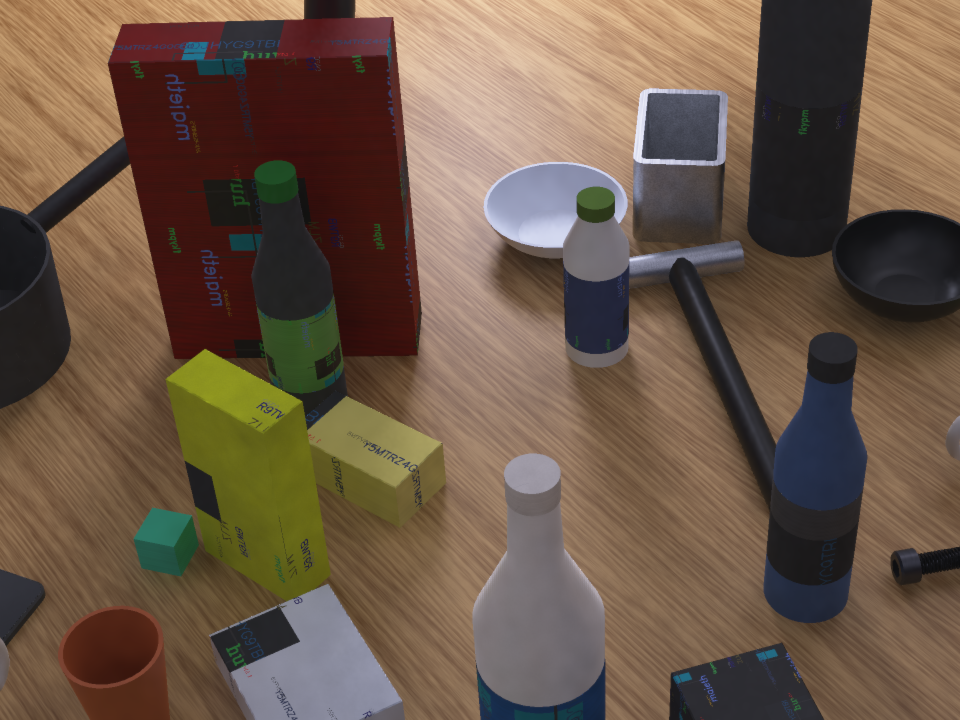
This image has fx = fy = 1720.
Q: How far back from the lens is the bottle located at (294, 295)?
A: ~1.29 m
Q: How far back from the lens is the cup located at (114, 659)?
A: ~1.16 m
Q: How far back from the lens is the bolt located at (922, 563)?
A: ~1.22 m
Q: How far back from the lens is the bowl located at (544, 204)?
A: ~1.58 m
